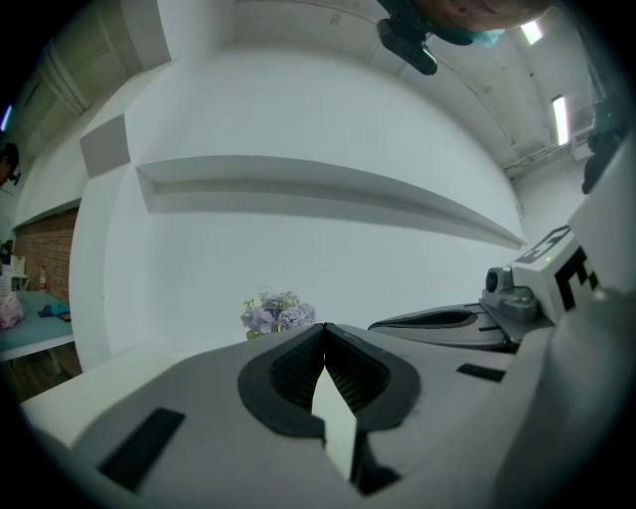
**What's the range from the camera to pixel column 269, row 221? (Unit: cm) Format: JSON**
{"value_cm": 51.4}

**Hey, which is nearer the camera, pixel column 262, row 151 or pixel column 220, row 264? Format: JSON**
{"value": "pixel column 262, row 151"}

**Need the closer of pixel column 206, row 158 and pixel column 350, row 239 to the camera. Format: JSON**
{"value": "pixel column 206, row 158"}

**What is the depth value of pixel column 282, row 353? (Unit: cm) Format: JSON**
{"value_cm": 6.7}

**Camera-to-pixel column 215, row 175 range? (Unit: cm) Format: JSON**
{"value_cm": 43.2}

